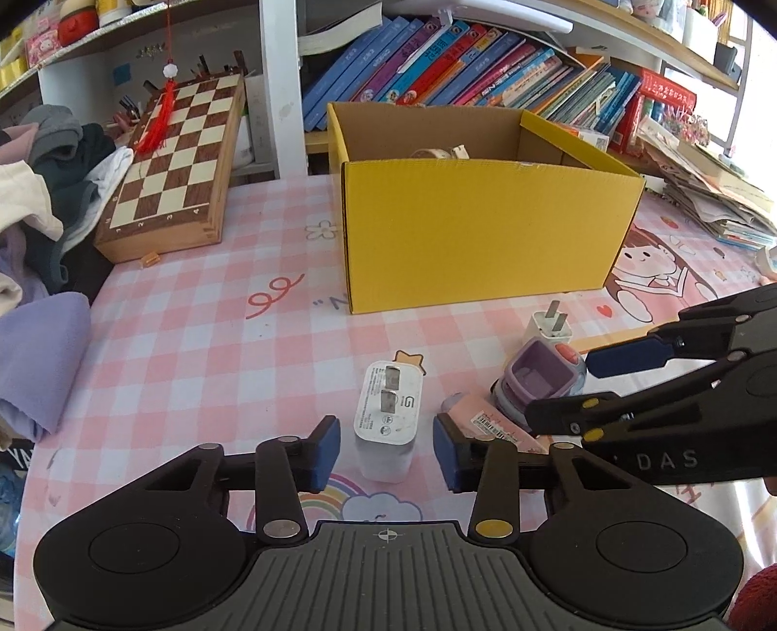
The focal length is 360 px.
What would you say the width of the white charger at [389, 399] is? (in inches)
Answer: Roughly 1.1 in.
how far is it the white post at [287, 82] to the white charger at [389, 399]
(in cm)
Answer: It comes to 41.7 cm.
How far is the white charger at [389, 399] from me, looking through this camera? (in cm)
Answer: Somewhere near 16.0 cm.
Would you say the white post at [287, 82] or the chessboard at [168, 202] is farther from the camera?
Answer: The white post is farther.
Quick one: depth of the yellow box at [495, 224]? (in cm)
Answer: Roughly 23.0 cm.
